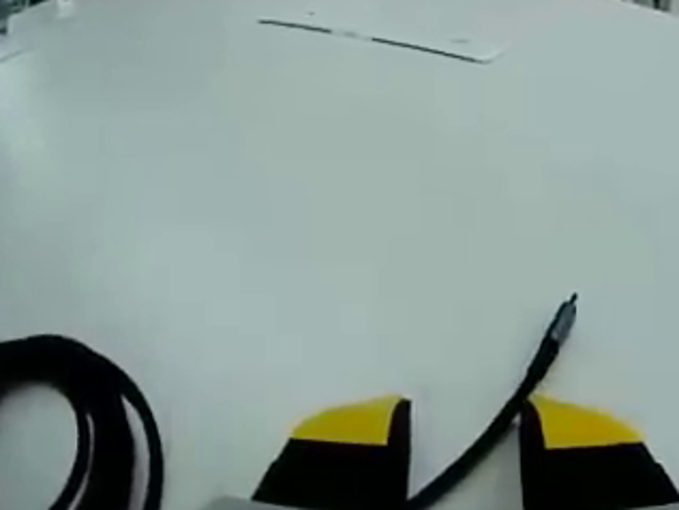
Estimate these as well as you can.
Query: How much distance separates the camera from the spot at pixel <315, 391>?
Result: 0.140 meters
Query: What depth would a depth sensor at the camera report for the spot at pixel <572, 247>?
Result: 0.177 meters
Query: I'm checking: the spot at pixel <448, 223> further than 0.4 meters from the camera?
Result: Nope
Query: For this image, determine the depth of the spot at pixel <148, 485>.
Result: 0.117 meters
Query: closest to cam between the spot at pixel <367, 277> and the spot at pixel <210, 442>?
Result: The spot at pixel <210, 442>
